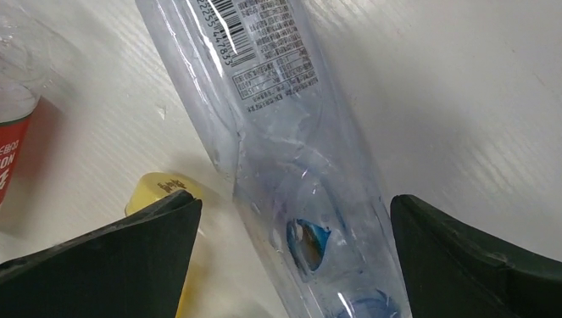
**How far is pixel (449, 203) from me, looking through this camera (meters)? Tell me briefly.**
Roughly 0.174 m from the viewpoint.

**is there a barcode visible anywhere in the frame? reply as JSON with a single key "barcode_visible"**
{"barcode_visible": true}

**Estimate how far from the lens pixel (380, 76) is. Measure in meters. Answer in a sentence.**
That's 0.161 m.

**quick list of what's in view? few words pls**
clear plastic package with barcode label, yellow item, red-labelled container, black gripper fingers, pale surface

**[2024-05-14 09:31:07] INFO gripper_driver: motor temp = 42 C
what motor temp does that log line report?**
The log line reports a motor temp of 42 C.

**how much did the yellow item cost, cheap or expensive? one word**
Unknown

